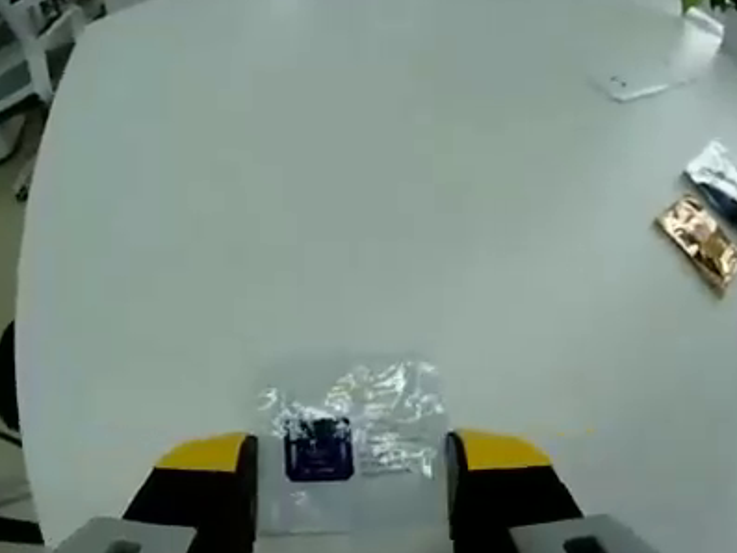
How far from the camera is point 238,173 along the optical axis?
0.639ft

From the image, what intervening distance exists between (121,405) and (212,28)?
377mm

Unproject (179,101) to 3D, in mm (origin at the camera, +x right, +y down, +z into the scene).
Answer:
(-137, -126, 242)

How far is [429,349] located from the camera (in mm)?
143

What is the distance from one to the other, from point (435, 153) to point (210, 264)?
0.426 ft

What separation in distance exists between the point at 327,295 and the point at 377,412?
51 millimetres

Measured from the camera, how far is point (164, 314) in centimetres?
14.8

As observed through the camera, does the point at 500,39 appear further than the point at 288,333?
Yes

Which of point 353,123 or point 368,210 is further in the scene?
point 353,123

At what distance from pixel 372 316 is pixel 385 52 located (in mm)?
234

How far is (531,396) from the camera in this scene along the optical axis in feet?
0.435

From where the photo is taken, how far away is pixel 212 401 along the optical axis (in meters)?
0.129

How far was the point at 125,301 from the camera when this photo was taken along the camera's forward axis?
0.150 meters

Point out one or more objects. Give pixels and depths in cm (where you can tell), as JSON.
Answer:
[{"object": "gold packet", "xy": [700, 240]}, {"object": "white table", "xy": [405, 147], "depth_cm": 20.8}, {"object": "blue label", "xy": [322, 444], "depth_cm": 12.2}]

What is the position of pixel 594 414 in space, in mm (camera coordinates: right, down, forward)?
(87, 54, 127)

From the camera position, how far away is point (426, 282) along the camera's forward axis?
16.0cm

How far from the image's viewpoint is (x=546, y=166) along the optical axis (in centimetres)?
20.4

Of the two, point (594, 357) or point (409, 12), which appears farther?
point (409, 12)
